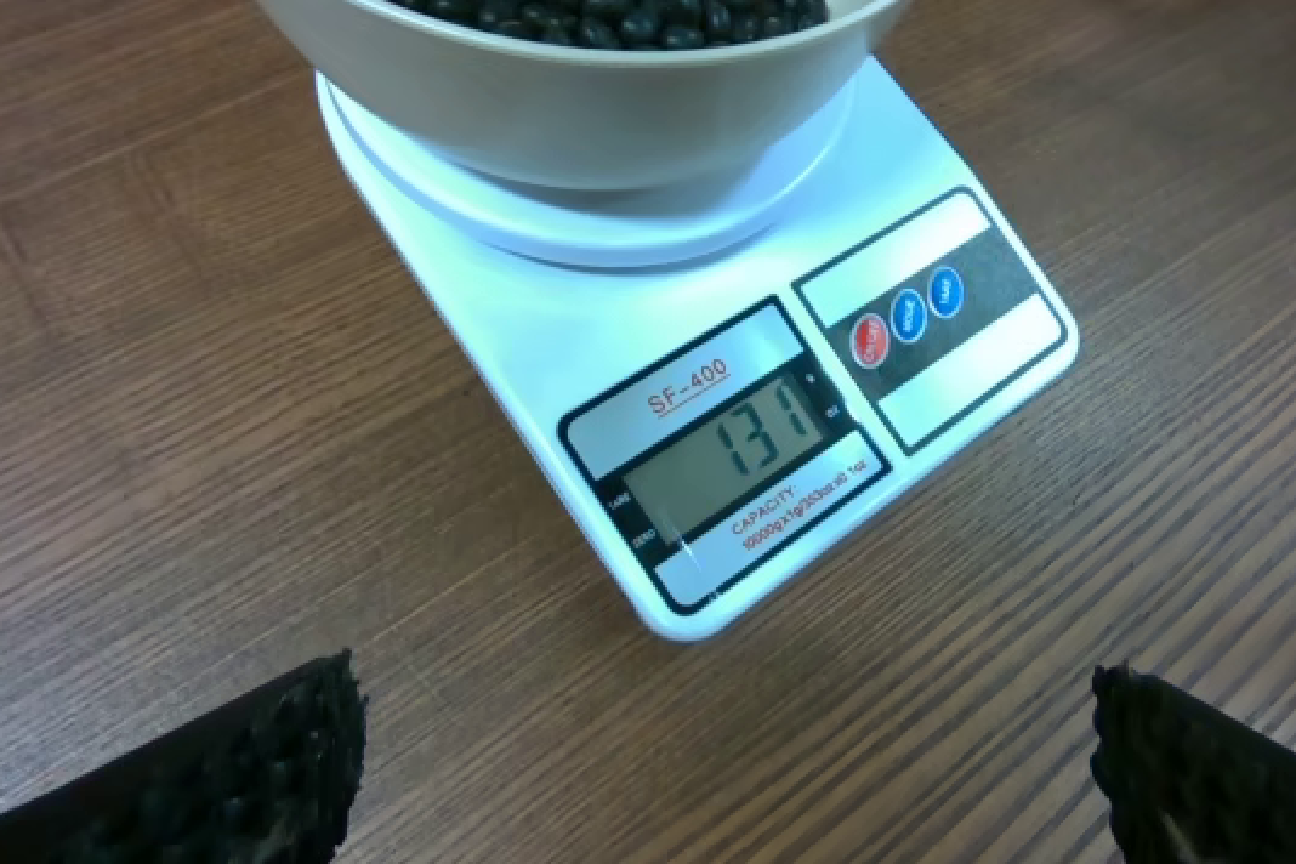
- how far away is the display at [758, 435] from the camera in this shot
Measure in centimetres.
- 20.0 centimetres
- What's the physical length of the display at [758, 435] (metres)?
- 0.049 metres
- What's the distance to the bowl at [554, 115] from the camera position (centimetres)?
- 13.6 centimetres
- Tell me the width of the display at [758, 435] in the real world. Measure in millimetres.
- 20 millimetres
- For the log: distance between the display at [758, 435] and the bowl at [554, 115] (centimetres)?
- 9.2 centimetres
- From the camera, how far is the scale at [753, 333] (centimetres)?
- 20.5 centimetres
